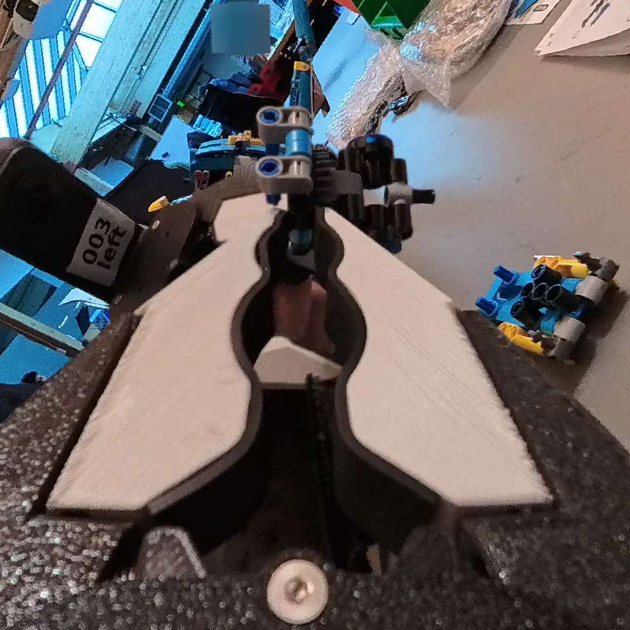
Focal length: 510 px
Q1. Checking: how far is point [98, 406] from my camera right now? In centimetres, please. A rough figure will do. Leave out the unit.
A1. 8

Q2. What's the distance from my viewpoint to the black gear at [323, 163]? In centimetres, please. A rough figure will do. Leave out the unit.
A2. 15

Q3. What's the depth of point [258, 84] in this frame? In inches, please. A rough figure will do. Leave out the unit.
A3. 128

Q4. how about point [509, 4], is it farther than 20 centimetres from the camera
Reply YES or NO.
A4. YES

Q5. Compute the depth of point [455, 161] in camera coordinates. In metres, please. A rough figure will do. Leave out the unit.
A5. 0.35

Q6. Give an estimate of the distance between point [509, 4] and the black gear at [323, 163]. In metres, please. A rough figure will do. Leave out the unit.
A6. 0.34

